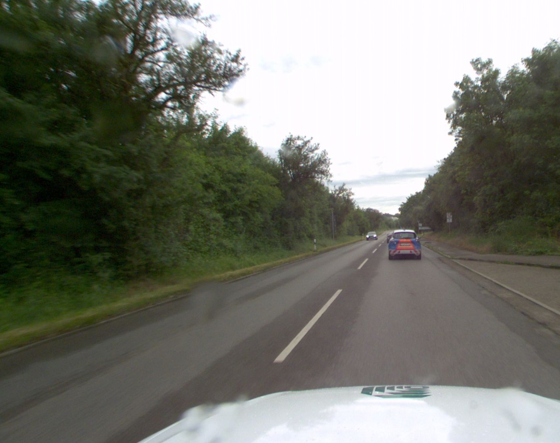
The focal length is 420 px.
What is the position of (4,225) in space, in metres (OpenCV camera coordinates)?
(-6.96, 0.13, 13.38)

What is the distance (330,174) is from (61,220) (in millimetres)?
24229

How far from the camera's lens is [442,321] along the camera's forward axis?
6411 millimetres

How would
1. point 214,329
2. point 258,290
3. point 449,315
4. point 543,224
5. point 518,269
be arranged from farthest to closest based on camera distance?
1. point 543,224
2. point 518,269
3. point 258,290
4. point 214,329
5. point 449,315

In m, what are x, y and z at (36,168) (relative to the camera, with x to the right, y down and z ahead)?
(-6.51, -1.47, 13.98)

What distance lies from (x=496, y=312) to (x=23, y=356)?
748cm

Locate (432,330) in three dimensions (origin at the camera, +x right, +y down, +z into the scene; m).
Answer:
(2.31, 1.64, 5.94)

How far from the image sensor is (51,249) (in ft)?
43.5

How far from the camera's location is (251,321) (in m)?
7.73

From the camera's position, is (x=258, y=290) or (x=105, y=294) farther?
(x=105, y=294)

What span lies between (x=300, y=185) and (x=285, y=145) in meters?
3.58

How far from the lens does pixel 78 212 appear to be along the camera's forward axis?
44.7 feet

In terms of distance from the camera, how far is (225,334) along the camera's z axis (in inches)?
275

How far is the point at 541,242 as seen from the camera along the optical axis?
54.3ft

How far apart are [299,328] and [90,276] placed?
31.9 feet

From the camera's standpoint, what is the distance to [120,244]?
1535cm

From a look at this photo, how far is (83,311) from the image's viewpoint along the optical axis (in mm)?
9778

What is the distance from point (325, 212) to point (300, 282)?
46686 mm

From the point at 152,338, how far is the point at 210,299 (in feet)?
13.7

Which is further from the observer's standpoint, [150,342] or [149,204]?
[149,204]

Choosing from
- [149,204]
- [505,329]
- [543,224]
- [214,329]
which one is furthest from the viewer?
[543,224]

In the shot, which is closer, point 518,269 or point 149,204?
point 518,269

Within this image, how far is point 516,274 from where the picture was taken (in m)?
11.6
